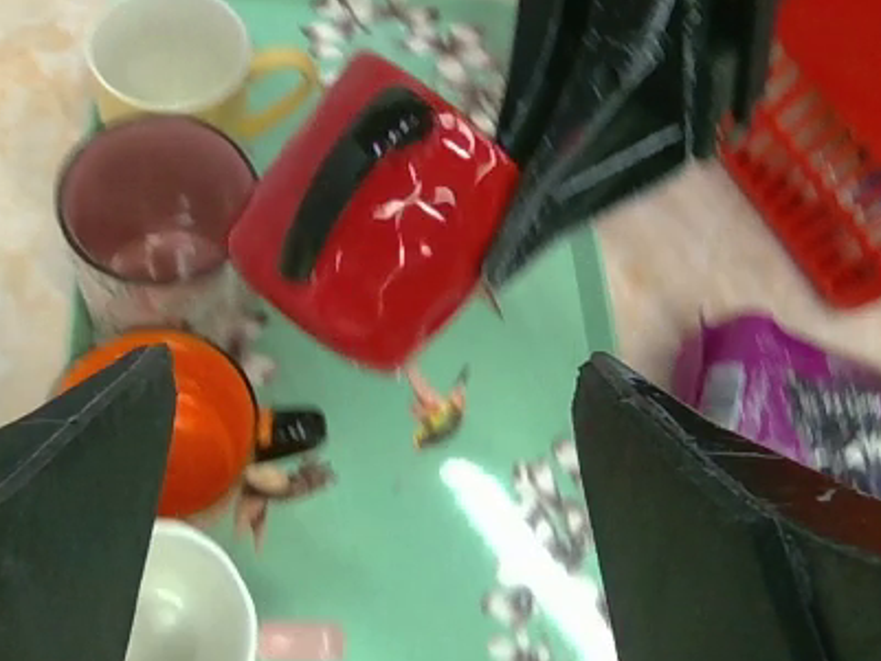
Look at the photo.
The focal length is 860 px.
Suppose the purple packet near (875, 429) was the goal and the gripper had been traveling to the right as the camera sees it. Has it overshot or stopped short?
=> Stopped short.
Adding atmospheric haze in post, where far objects fade toward gray, which of the black handle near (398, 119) or the purple packet near (875, 429) would keep more of its original color?
=> The black handle.
Would it be a mistake to say the black handle is farther from the camera than the purple packet near (875, 429)?
=> Yes.
Cropping in from just one edge, from which edge, top or bottom, would the black handle survive longer than the purple packet near (875, 429)?
=> Bottom.
If you convert top-origin pixel y to y-up coordinates using y' = height - y, which has the larger y', the purple packet near (875, 429) or the black handle?
=> The black handle.
